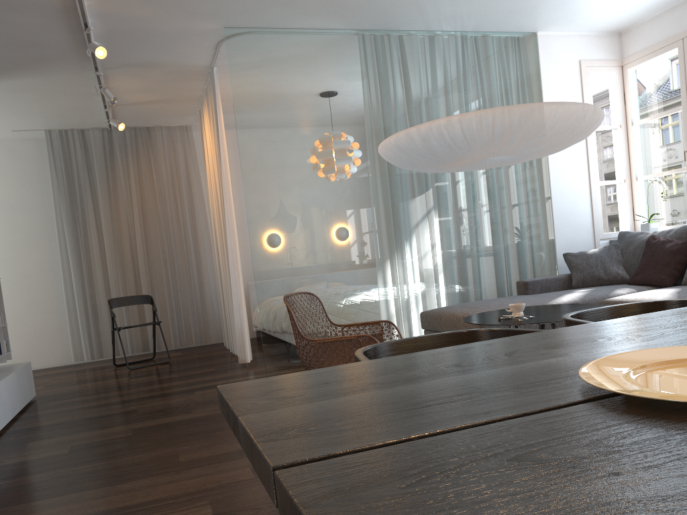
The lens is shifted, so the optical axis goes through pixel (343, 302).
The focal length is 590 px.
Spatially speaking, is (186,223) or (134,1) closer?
(134,1)

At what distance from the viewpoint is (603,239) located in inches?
227

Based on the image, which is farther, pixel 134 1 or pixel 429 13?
pixel 429 13

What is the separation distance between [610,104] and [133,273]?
129 ft

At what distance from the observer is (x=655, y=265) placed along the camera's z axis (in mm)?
4617

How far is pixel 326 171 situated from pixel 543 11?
227 centimetres

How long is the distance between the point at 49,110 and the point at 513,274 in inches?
196

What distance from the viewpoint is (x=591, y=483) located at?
0.51 m

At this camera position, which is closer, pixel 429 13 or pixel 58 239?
pixel 429 13

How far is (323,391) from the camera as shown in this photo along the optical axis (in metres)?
0.99

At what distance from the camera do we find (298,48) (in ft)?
15.6

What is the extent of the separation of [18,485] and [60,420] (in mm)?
1440

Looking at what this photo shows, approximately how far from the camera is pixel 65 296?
22.9ft

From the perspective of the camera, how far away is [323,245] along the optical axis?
192 inches

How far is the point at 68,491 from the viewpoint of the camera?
267 cm

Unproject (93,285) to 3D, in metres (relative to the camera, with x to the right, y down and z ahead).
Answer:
(-2.98, -0.19, 7.08)

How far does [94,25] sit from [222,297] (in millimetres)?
3103

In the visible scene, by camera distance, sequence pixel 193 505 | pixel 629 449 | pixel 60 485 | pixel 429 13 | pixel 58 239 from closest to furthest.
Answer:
pixel 629 449 → pixel 193 505 → pixel 60 485 → pixel 429 13 → pixel 58 239

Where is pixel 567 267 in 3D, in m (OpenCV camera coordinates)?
(2.00, -0.31, 5.27)

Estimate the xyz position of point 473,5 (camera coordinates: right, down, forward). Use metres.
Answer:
(1.03, -2.35, 4.69)

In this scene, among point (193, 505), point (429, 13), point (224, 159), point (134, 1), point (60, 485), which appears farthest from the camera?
point (224, 159)

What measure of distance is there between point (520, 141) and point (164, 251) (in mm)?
4983

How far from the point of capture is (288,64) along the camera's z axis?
475 cm
